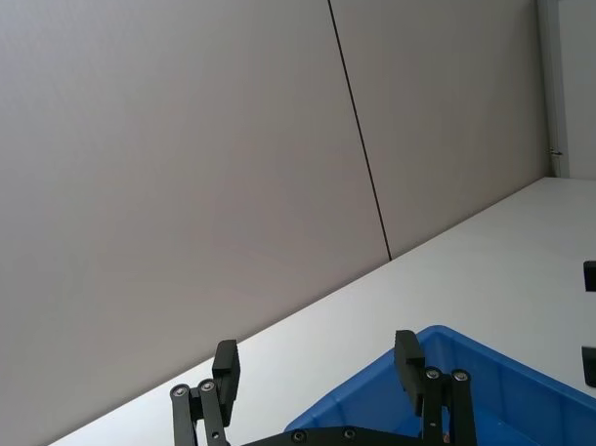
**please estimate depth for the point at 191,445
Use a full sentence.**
The point at 191,445 lies at roughly 0.139 metres from the camera.

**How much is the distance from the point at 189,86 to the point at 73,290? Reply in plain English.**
Straight-line distance, the point at 189,86 to the point at 73,290: 0.272 metres.

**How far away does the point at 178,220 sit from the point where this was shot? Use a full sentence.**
The distance from the camera to the point at 178,220 comes out to 0.475 metres.

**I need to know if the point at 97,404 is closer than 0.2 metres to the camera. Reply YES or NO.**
NO.

